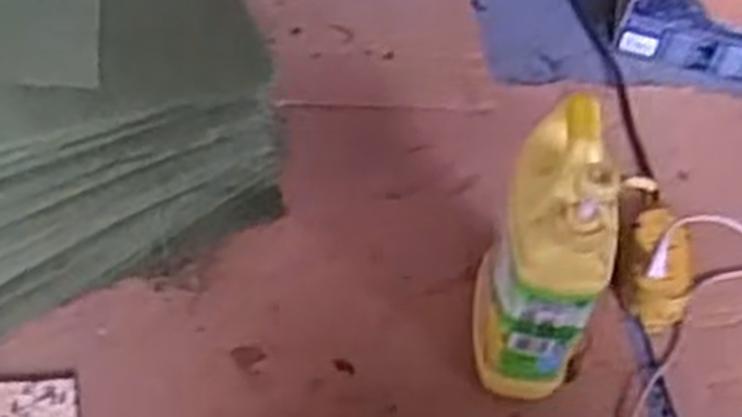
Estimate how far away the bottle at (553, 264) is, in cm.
83.1
